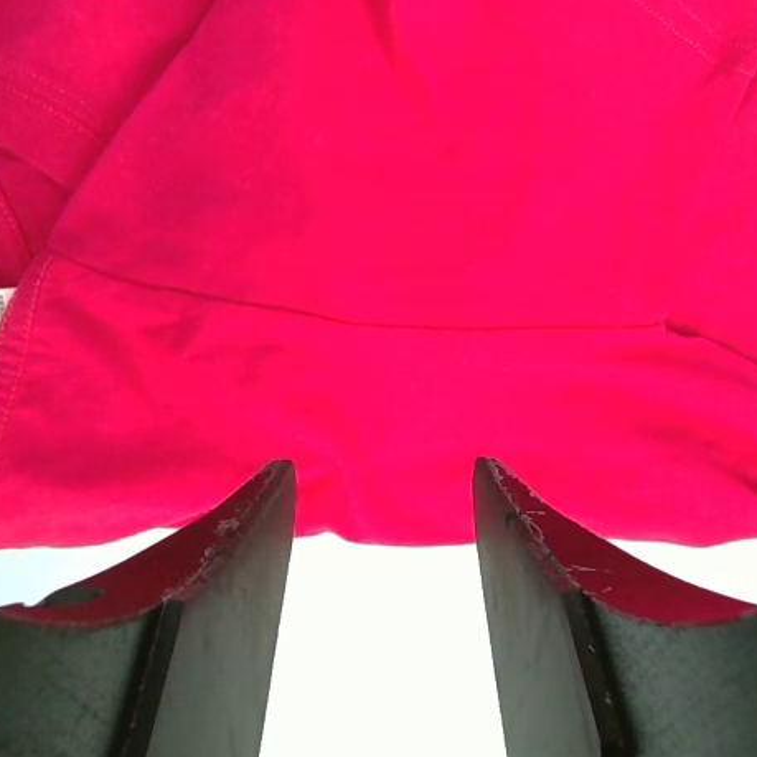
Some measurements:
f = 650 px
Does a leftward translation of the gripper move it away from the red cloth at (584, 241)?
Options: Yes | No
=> Yes
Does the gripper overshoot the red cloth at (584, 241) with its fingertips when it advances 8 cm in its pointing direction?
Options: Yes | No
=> No
